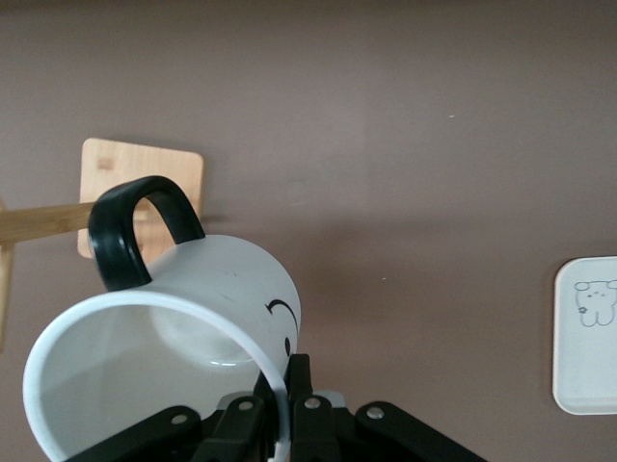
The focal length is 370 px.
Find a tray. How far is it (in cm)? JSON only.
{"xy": [585, 281], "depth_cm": 48.4}
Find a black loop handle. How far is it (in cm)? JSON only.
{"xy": [119, 259], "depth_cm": 12.4}
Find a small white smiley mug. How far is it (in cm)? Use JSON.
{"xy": [185, 329], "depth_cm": 21.1}
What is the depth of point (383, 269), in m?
0.497
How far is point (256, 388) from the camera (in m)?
0.131
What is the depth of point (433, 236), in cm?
48.7
